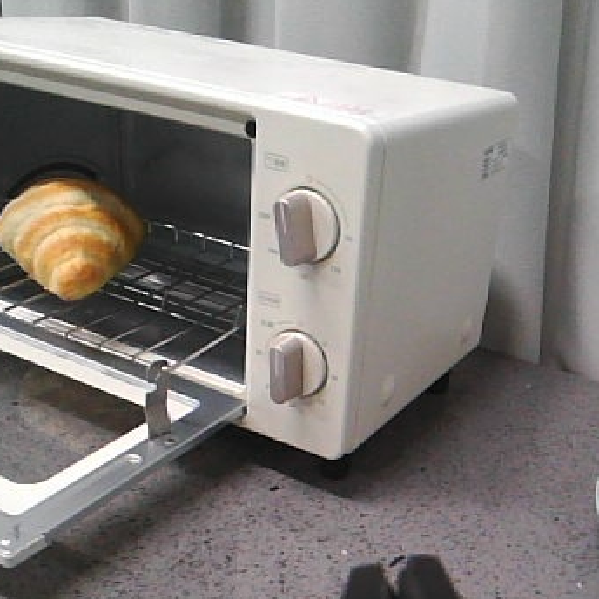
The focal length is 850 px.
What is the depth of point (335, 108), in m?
0.407
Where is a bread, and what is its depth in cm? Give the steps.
Location: (70, 232)
Endpoints: (26, 188), (113, 275)
Apparent size = √((113 − 26)² + (275 − 188)²) = 123 px
Real size ≈ 7.8 cm
Depth = focal length × real size / apparent size = 850 × 7.8 / 123 = 53.9 cm
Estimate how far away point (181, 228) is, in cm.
66.6
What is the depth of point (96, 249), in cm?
49.4
